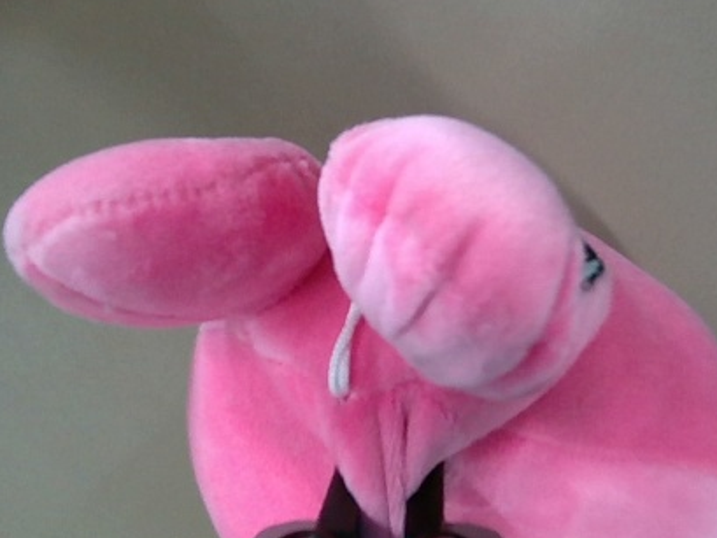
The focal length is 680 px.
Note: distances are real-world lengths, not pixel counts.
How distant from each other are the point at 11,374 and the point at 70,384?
4.1 cm

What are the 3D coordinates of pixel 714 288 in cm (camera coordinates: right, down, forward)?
(13.5, 0.7, 24.3)

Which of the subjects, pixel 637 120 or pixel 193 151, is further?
pixel 637 120

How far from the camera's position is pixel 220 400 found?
181 millimetres

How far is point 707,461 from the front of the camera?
0.582ft

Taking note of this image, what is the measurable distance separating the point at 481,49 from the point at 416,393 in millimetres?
160

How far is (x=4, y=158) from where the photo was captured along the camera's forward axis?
0.36 m

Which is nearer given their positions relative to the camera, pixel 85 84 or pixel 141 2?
pixel 141 2

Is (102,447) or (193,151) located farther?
(102,447)

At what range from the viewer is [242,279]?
0.566 ft

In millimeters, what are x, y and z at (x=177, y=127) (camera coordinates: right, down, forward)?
(-82, -65, 321)

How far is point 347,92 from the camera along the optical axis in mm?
284

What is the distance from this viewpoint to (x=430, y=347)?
0.459 feet

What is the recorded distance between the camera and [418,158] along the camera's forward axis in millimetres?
148

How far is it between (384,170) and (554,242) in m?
0.04

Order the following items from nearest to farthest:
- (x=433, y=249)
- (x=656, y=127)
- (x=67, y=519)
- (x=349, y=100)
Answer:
(x=433, y=249) < (x=656, y=127) < (x=349, y=100) < (x=67, y=519)

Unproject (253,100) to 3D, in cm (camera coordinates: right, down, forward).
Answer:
(-4.5, -7.4, 30.3)

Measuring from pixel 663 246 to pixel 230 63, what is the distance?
0.650 feet

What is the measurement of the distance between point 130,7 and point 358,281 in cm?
23.5

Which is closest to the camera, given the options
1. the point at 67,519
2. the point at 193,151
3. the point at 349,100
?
the point at 193,151

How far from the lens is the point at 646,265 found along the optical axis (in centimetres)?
25.2

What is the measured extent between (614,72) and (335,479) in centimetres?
18.0

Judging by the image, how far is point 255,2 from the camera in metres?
0.29
